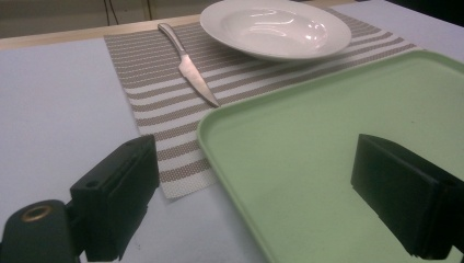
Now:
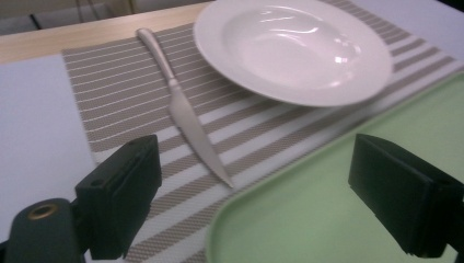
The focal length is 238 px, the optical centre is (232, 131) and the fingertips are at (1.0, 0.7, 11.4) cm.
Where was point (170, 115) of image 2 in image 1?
[179, 71]
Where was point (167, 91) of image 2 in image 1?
[178, 58]
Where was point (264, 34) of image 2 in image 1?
[253, 25]
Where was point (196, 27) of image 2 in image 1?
[202, 16]
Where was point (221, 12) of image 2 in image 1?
[221, 8]
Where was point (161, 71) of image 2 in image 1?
[174, 48]
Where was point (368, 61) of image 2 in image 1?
[331, 35]
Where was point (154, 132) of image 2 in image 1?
[167, 80]
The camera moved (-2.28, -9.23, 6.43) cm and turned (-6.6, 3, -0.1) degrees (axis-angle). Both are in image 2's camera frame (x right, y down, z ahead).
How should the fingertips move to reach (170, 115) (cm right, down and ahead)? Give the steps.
Same point in image 1: (179, 71)
Lens distortion: small
With the camera's turn undone = (179, 71) rotated by (6.6, -3, 0.1) degrees = (164, 40)
Shift in y = 40 - 115 = -75 px
Pixels from centre = 40 - 131 = -91 px
Depth = (focal length * move down - pixels from centre * move ahead) / shift = (238 * (-9.23) - (-91) * 6.43) / (-75) = (-2196.74 - (-585.13)) / (-75) = -1611.61 / (-75) = 21.5 cm
Right of the camera = (x - centre x) * depth / focal length = (170 - 232) * 21.5 / 238 = -5.6 cm
Down from the camera = (y - centre y) * depth / focal length = (115 - 131) * 21.5 / 238 = -1.4 cm
From the fingertips = (right, down, depth) - fingertips = (-5.6, -1.4, 21.5) - (1.0, 0.7, 11.4) = (-6.6, -2.1, 10.1) cm
Between the fingers? no
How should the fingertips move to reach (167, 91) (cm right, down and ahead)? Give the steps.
Same point in image 1: (178, 58)
Lens distortion: small
With the camera's turn undone = (178, 58) rotated by (6.6, -3, 0.1) degrees = (162, 25)
Shift in y = 25 - 91 = -66 px
Pixels from centre = 25 - 131 = -106 px
Depth = (focal length * move down - pixels from centre * move ahead) / shift = (238 * (-9.23) - (-106) * 6.43) / (-66) = (-2196.74 - (-681.58)) / (-66) = -1515.16 / (-66) = 23.0 cm
Right of the camera = (x - centre x) * depth / focal length = (167 - 232) * 23.0 / 238 = -6.3 cm
Down from the camera = (y - centre y) * depth / focal length = (91 - 131) * 23.0 / 238 = -3.9 cm
From the fingertips = (right, down, depth) - fingertips = (-6.3, -3.9, 23.0) - (1.0, 0.7, 11.4) = (-7.3, -4.6, 11.6) cm
Between the fingers? no
